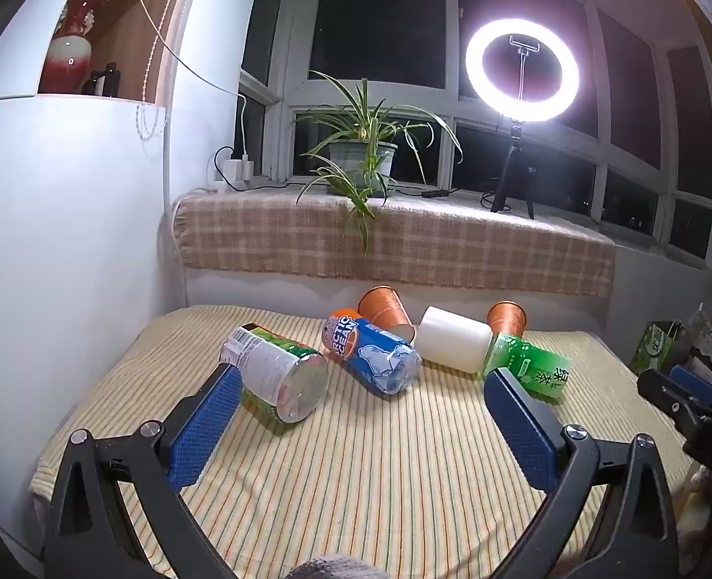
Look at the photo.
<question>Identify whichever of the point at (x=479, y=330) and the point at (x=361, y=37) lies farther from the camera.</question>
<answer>the point at (x=361, y=37)</answer>
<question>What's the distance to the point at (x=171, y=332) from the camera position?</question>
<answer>40.5 cm</answer>
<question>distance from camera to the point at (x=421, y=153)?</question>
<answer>114.2 cm</answer>
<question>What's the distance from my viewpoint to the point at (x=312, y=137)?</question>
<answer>114.0 cm</answer>
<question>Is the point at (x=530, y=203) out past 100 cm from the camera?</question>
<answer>no</answer>
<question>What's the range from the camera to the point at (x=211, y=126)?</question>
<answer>56.5 cm</answer>
